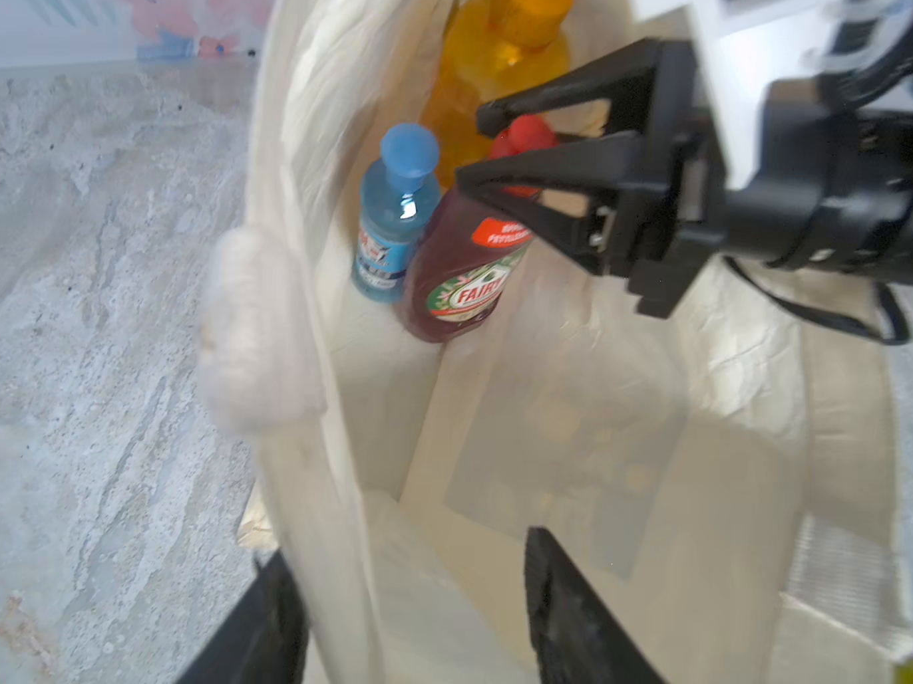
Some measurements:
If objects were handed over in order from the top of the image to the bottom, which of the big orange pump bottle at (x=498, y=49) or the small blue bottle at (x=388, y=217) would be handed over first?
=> the big orange pump bottle
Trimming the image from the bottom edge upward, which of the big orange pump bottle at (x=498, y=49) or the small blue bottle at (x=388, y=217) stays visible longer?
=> the big orange pump bottle
